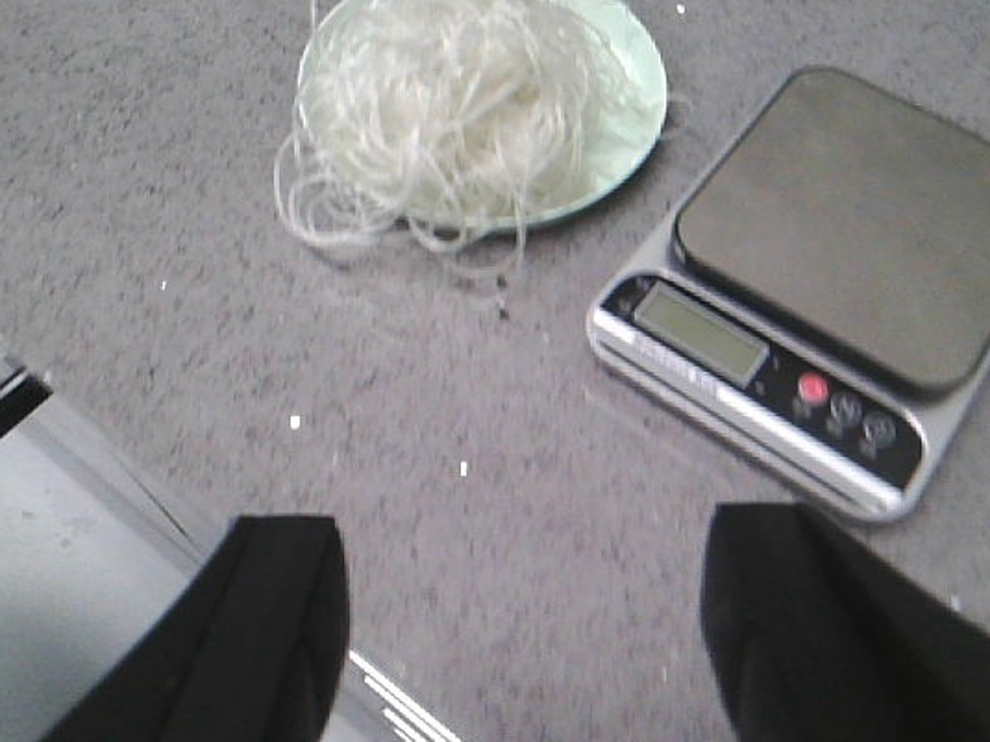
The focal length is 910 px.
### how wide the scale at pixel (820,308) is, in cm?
14.0

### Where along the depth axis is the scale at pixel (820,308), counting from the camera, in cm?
37.7

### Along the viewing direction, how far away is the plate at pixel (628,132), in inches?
17.4

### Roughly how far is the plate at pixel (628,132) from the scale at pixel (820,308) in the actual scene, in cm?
12.9

